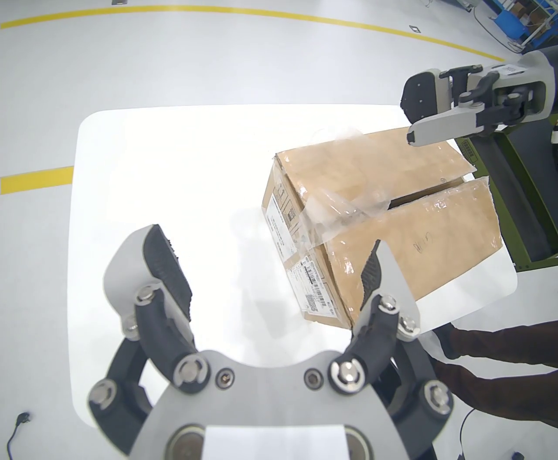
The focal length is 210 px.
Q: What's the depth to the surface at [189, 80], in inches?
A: 51.3 inches
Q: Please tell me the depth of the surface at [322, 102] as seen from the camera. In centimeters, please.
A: 148.0 centimeters
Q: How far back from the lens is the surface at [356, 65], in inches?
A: 67.7 inches
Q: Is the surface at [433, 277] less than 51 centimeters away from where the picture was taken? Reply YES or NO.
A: YES
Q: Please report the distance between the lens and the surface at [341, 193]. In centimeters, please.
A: 26.3 centimeters
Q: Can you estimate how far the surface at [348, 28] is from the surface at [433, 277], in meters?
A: 2.705 meters
